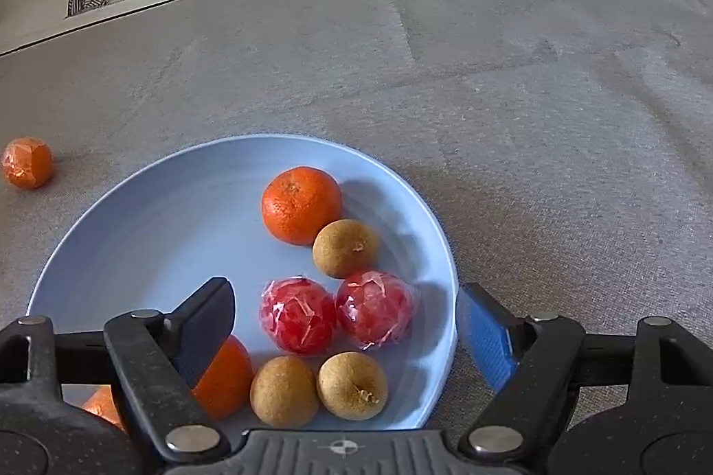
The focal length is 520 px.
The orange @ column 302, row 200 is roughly 0.04 meters across.
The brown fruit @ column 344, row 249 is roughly 0.03 meters across.
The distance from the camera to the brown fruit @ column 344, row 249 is 0.22 meters.
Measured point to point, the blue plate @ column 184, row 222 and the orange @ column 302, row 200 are 0.07 meters apart.
